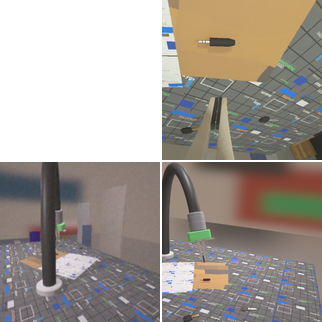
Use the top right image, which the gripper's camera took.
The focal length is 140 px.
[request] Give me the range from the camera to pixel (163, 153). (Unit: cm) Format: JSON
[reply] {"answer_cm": 199.0}
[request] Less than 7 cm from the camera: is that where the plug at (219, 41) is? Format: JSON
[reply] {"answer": false}
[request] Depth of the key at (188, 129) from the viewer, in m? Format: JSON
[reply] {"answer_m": 0.315}
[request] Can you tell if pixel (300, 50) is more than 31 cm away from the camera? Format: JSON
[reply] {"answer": false}
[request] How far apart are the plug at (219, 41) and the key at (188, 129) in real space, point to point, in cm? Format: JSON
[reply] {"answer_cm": 24.1}
